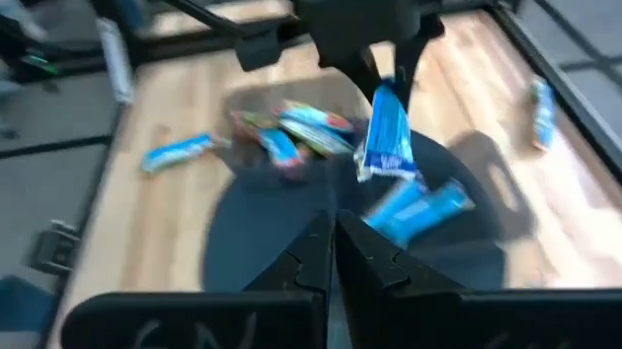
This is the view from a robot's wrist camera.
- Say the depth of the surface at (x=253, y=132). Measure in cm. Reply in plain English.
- The depth is 50.1 centimetres.
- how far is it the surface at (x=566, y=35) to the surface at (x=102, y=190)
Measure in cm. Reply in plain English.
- Around 238.8 centimetres.
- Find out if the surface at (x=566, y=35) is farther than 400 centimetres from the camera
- No
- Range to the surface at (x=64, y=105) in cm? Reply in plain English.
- About 189.9 centimetres.
